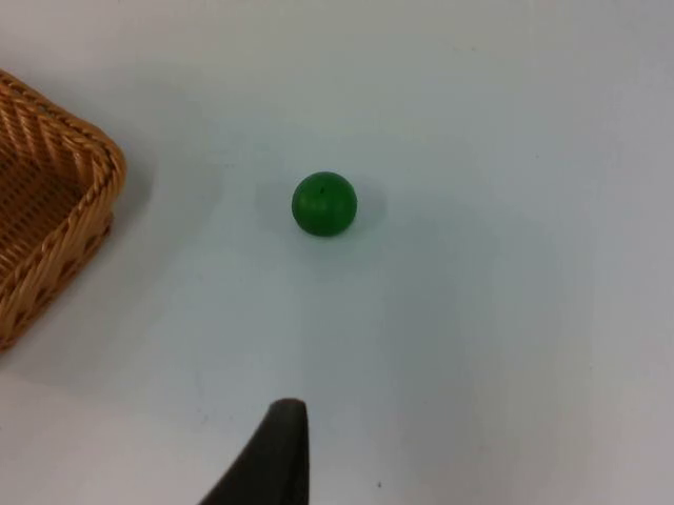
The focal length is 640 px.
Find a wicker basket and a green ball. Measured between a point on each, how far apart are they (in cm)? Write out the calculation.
Wicker basket: at (61, 168), depth: about 45.3 cm
Green ball: at (323, 199), depth: about 42.2 cm
Gap in the image plane: about 18.5 cm
Depth gap = 45.3 - 42.2 = 3.1 cm
Distance = sqrt(gap in the image plane^2 + depth gap^2) = sqrt(18.5^2 + 3.1^2) = 18.8 cm
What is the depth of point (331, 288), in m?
0.432
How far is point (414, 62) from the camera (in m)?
0.516
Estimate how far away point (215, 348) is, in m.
0.417
